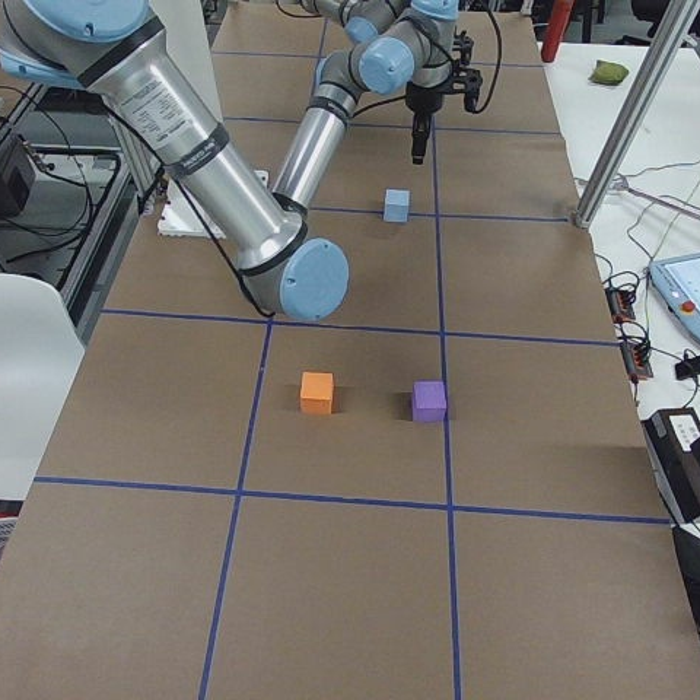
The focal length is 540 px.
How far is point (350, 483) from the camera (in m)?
1.029
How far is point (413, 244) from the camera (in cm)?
139.6
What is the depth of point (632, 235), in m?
1.562
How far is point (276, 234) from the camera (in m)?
0.731
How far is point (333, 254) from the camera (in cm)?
76.7
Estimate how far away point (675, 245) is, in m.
1.538
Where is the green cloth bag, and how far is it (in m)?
(605, 72), 2.018 m
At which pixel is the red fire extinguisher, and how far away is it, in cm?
(557, 21), 200.5 cm
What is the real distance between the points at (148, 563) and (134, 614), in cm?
8.1
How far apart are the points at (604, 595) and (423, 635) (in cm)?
31.8
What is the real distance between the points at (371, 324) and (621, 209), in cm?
93.8
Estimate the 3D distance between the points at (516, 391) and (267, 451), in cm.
53.8
